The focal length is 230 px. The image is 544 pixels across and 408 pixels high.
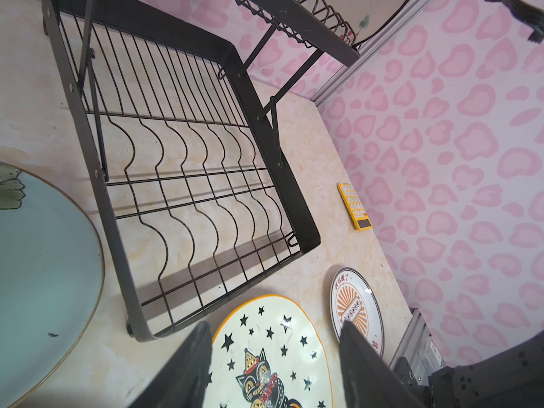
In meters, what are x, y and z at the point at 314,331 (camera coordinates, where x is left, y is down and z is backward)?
(-0.069, 0.193, -0.368)

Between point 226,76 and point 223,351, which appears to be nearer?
point 223,351

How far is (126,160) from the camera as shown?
297 millimetres

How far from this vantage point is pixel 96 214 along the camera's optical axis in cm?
25.7

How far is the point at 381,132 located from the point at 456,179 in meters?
0.24

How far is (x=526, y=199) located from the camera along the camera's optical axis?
1.739ft

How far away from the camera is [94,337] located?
0.22 meters

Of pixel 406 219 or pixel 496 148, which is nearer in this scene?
pixel 496 148

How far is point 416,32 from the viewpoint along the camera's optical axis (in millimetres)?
630

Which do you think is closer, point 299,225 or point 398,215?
point 299,225

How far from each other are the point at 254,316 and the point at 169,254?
138 mm

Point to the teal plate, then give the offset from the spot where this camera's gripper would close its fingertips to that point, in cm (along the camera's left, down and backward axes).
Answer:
[20,265], offset (22.6, 0.1, -11.2)

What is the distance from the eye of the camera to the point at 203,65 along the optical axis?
473 millimetres

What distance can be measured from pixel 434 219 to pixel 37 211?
0.82 meters

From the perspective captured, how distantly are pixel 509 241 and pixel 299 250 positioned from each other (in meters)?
0.55

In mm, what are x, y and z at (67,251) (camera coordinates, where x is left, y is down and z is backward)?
(199, 43, -224)

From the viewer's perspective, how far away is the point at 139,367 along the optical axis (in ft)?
0.76

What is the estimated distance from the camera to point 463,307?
63.2 cm
